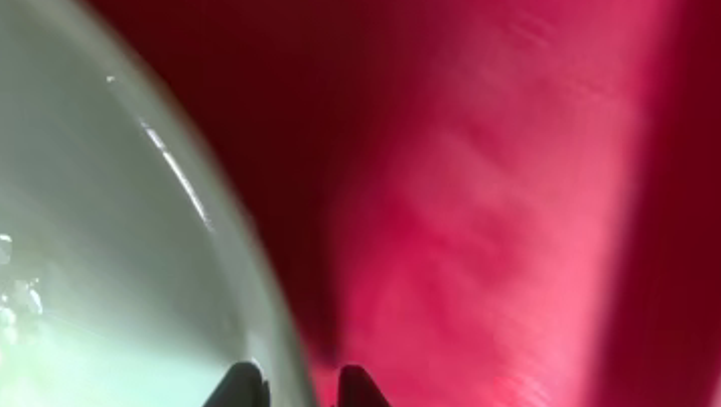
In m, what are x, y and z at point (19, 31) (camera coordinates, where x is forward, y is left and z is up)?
(0.084, 0.047, 0.024)

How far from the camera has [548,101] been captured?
89mm

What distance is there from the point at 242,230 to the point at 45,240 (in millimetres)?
31

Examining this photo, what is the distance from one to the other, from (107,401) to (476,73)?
7.8cm

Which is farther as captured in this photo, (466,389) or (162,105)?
(466,389)

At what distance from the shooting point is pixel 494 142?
3.59 inches

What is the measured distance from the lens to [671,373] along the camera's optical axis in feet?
0.344

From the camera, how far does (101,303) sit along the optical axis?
0.099m

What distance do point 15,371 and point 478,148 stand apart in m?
0.082

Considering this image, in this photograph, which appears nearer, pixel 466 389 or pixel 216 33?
pixel 216 33

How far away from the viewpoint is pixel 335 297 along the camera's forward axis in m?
0.102

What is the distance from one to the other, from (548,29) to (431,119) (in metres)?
0.019

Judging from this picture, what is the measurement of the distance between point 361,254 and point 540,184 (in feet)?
0.090

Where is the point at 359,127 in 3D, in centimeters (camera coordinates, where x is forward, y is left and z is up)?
(9.1, 0.0, 1.1)

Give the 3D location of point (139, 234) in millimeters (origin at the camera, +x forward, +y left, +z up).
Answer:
(95, 33, -5)

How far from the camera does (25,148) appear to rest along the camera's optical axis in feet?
0.295

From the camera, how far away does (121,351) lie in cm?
10.2

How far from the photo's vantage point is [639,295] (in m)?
0.100

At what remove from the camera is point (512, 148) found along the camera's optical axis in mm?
91

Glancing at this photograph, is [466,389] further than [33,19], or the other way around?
[466,389]
